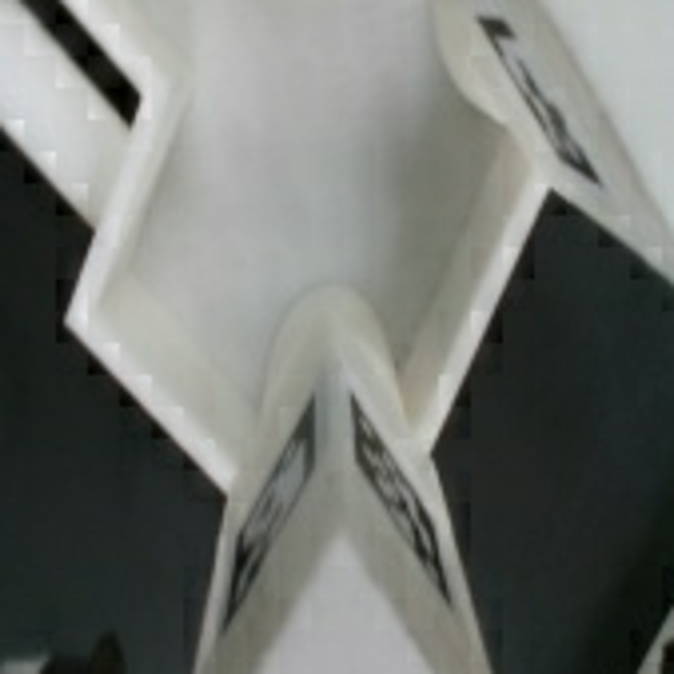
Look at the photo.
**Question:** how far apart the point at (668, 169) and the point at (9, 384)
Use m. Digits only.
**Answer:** 0.15

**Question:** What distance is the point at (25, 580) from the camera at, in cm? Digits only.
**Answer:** 17

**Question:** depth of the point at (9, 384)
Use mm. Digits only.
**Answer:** 161

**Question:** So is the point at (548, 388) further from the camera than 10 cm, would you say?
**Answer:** Yes.

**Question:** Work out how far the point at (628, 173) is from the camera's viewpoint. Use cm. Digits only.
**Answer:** 7

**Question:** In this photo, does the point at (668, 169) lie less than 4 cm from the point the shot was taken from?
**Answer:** No.

